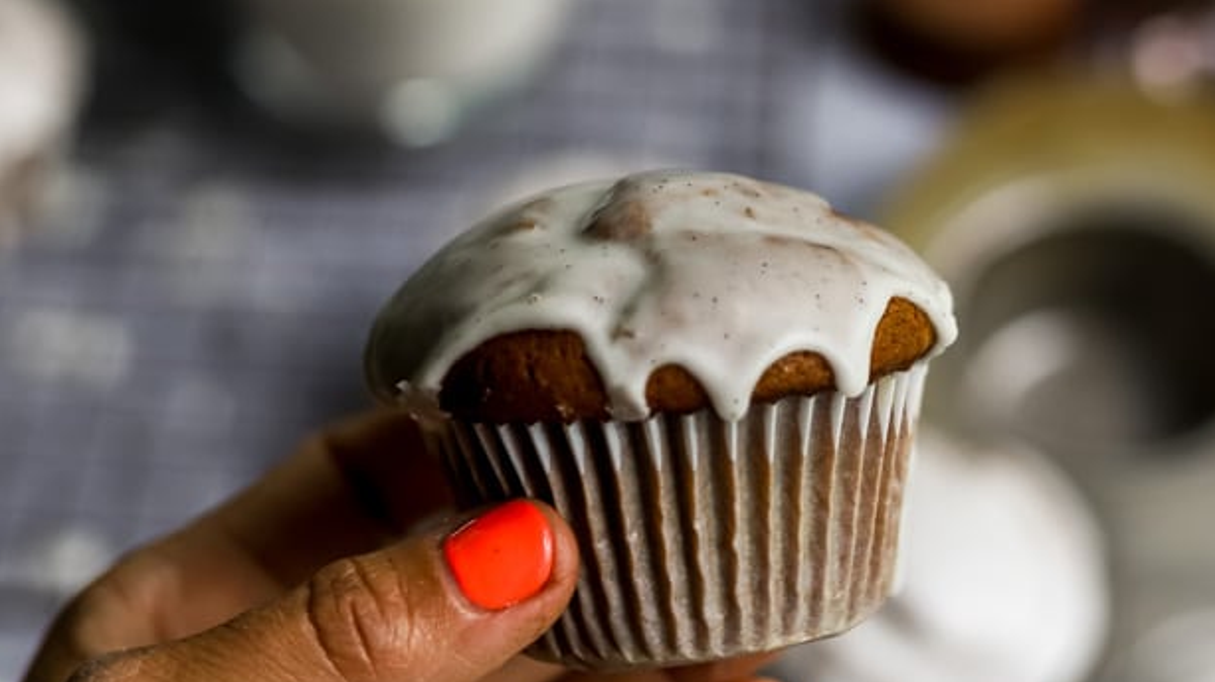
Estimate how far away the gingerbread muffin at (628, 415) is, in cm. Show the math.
Edge pixels: (369, 334), (956, 334)
Real span ~ 7.8 cm
Apparent span = 956 - 369 = 587 px
Focal length ~ 3110 px
Depth = focal length * real span / apparent span = 3110 * 7.8 / 587 = 41.3 cm
